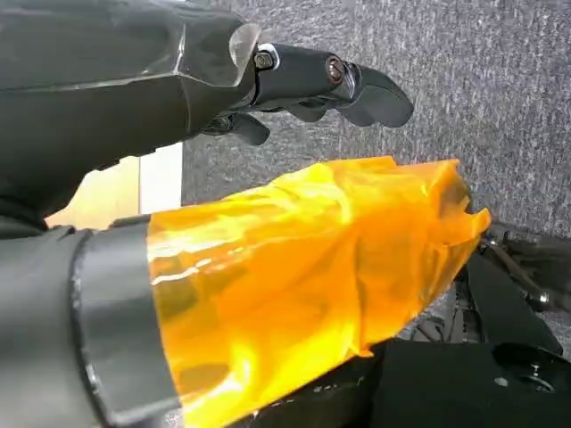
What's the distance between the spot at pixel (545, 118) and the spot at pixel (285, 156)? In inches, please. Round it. Around 17 in
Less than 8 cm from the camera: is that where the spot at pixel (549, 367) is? No
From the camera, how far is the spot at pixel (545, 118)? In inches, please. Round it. Around 17 in
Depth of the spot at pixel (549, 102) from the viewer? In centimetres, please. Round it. Around 43 cm
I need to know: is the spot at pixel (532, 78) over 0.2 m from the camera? Yes
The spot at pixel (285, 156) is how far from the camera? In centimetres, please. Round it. Around 74 cm
